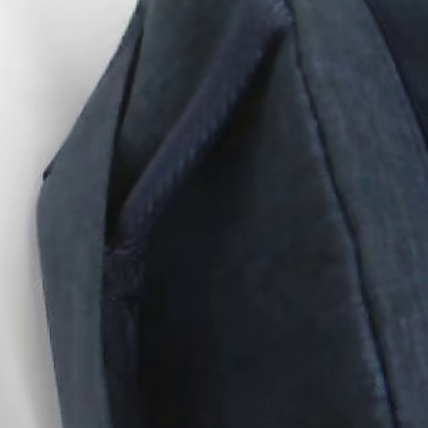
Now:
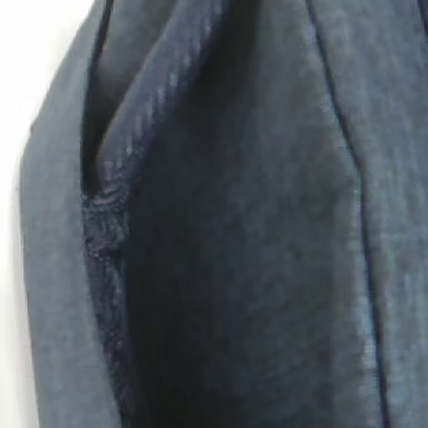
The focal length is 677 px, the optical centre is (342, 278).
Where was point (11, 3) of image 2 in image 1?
[17, 32]
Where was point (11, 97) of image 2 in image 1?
[19, 117]
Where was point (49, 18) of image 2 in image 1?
[51, 45]
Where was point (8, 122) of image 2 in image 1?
[18, 140]
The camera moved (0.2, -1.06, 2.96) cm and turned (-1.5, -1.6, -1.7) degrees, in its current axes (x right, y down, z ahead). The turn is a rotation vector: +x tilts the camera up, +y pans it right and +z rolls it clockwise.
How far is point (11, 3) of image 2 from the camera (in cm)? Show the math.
In image 1: (17, 32)
Lens distortion: too large to triangulate
Depth ≈ 31.1 cm
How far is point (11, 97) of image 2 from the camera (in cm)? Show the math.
In image 1: (19, 117)
Lens distortion: too large to triangulate
Depth ≈ 30.0 cm
